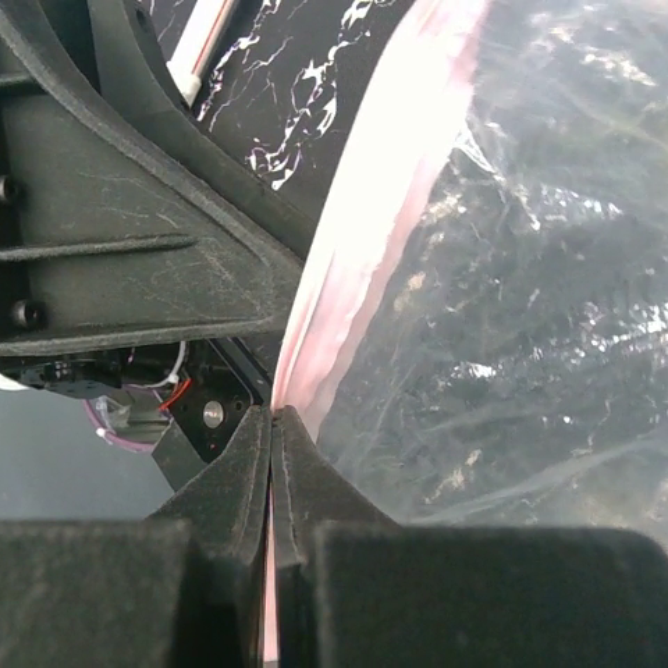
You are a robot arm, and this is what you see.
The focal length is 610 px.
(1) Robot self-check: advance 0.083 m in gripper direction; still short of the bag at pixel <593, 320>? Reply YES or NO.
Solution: YES
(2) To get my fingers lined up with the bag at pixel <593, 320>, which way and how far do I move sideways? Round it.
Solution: Should be 0.16 m to the right.
